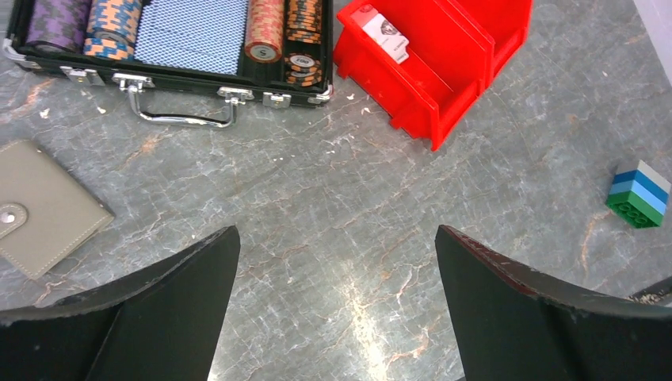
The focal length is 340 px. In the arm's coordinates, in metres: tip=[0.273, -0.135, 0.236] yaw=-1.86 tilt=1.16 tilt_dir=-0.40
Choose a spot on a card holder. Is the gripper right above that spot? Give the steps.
Card holder: at (52, 214)
Where the gripper would land: (285, 264)
Offset right in the image: about -0.207 m
Offset up in the image: about 0.040 m
Image right, in the arm's axes = (cos(yaw), sin(yaw)) = (cos(-1.86), sin(-1.86)) = (-0.285, -0.958)
Image up, in the arm's axes = (-sin(yaw), cos(yaw)) = (0.958, -0.285)
Move = offset right * image right + offset up * image up = -0.207 * (-0.285, -0.958) + 0.040 * (0.958, -0.285) = (0.097, 0.187) m
Goal = tip + move = (0.273, -0.135) + (0.097, 0.187) = (0.370, 0.052) m
Length of the move = sqrt(0.097^2 + 0.187^2) = 0.211 m
Lined up (within 0.02 m)? 0.211 >= 0.02, so no
